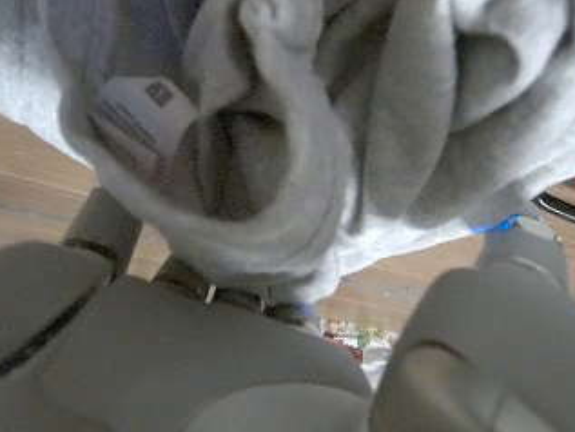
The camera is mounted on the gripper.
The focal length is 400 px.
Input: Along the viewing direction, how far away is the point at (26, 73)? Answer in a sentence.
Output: Along the camera's viewing axis, the point at (26, 73) is 153 mm out.
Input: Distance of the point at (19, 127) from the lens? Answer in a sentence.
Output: The range from the camera to the point at (19, 127) is 261 mm.
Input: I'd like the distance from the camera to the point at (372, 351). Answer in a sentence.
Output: In this image, the depth of the point at (372, 351) is roughly 774 mm.
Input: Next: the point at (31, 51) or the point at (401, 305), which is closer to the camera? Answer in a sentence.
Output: Between the point at (31, 51) and the point at (401, 305), the one closer to the camera is the point at (31, 51).
